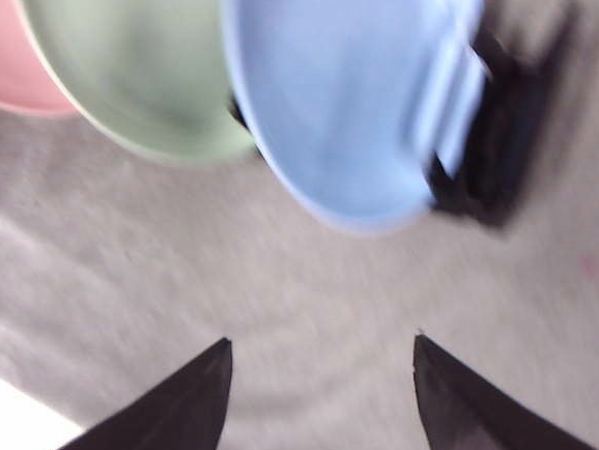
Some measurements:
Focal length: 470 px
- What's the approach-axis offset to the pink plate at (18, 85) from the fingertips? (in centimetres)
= 27.2
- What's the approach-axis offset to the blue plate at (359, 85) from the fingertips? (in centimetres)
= 20.5
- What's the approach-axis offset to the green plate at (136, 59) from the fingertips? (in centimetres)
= 22.8
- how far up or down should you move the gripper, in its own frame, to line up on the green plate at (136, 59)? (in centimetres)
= up: 7.1
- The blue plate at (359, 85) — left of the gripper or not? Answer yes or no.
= no
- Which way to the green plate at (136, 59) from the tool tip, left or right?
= left
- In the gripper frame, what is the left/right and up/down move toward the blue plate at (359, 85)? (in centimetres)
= right: 2.4, then up: 5.6
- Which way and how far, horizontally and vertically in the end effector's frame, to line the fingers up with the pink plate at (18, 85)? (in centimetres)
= left: 23.0, then up: 5.3
